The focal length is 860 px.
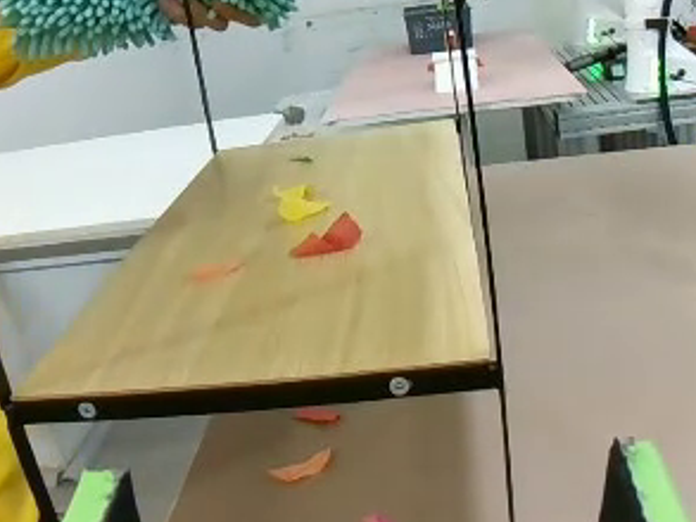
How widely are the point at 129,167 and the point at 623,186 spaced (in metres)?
0.831

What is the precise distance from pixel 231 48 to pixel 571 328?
3.170m

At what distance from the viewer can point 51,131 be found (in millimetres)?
2323

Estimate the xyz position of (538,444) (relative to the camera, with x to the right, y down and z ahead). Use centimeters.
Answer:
(12.1, 11.7, 53.1)

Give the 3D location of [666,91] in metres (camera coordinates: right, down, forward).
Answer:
(0.729, -0.379, 1.847)

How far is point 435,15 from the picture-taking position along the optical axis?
2526mm

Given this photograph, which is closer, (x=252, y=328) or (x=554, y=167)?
(x=252, y=328)

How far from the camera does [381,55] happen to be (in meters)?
2.592

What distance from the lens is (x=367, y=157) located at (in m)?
0.602

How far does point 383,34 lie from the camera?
3.580m

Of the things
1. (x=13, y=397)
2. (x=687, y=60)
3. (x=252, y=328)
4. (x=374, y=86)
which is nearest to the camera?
(x=13, y=397)

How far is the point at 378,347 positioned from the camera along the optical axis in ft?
1.102

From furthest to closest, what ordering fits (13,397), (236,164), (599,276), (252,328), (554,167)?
(554,167)
(599,276)
(236,164)
(252,328)
(13,397)

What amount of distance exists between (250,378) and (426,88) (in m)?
1.806

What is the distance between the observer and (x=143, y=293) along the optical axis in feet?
1.404

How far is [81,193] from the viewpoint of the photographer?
131.5 cm

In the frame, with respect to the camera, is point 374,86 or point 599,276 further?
point 374,86

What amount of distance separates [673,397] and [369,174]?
0.841 feet

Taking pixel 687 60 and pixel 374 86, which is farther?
pixel 374 86

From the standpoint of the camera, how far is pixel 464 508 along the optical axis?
1.584ft

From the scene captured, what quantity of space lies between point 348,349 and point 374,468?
21.6 cm

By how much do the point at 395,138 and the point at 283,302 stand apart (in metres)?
0.284

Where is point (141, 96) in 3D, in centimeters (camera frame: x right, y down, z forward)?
(-75.0, -59.9, 303.0)
